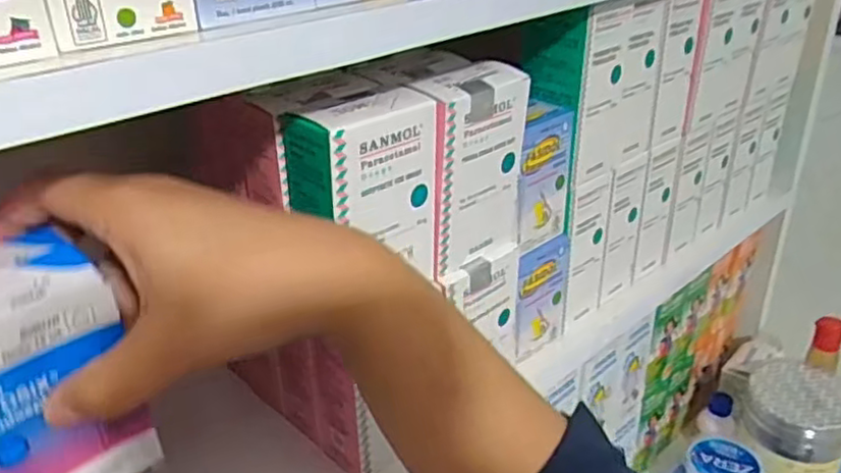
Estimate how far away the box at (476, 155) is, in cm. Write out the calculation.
Opposite edges: (468, 65), (494, 245)
Actual size ~ 9.9 cm
Size in pixels = sqrt((494 - 468)**2 + (245 - 65)**2) = 182 px
Focal length ~ 710 px
Distance from the camera = focal length * actual size / size in pixels = 710 * 9.9 / 182 = 38.6 cm
